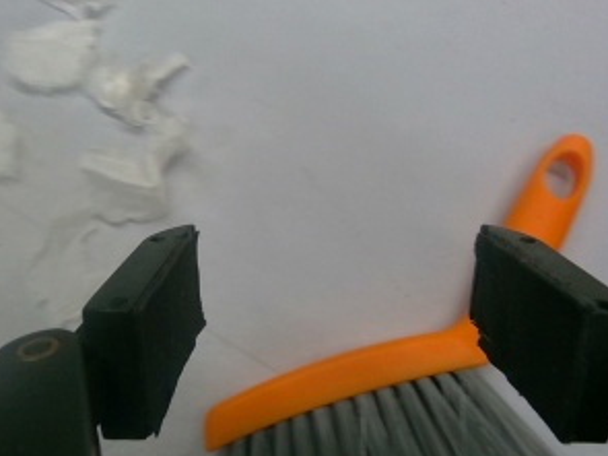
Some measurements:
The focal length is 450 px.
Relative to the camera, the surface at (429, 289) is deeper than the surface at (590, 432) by 12 cm.
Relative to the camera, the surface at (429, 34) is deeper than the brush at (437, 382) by 7 cm.
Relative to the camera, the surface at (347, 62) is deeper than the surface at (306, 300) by 4 cm.
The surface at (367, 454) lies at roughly 16 cm from the camera.
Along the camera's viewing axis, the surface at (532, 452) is 16 cm out.
